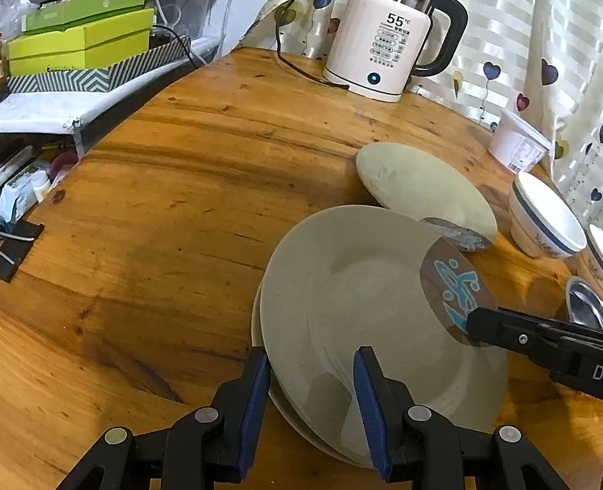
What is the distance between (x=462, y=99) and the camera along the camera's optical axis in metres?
0.606

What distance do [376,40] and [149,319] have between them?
476 mm

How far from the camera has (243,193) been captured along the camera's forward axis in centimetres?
22.6

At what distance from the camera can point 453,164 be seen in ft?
1.202

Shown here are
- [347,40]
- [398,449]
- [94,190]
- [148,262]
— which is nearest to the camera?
[398,449]

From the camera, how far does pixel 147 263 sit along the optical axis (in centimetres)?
16.9

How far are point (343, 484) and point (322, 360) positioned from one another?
0.064 m

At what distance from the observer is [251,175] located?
24.2 cm

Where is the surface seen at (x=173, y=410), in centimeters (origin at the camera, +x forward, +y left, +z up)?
(11.9, 6.1, -7.6)

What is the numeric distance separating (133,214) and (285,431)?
0.169 m

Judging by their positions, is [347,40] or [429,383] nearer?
[429,383]

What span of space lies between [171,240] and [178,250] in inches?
0.39

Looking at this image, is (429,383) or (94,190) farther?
(94,190)

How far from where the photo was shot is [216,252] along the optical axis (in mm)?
185

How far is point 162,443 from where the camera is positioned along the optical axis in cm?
6.3

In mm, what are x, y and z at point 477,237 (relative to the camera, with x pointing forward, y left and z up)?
(236, -153, 10)

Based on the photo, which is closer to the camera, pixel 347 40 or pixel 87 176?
pixel 87 176

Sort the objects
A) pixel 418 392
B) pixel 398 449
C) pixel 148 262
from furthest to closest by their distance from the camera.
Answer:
pixel 148 262
pixel 418 392
pixel 398 449

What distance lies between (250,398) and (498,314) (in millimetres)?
139

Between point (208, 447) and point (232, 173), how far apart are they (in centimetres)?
20.9

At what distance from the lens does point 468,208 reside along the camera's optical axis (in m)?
0.274

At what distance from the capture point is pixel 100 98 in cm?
30.6

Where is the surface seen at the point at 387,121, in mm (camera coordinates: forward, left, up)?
(403, -121, 179)
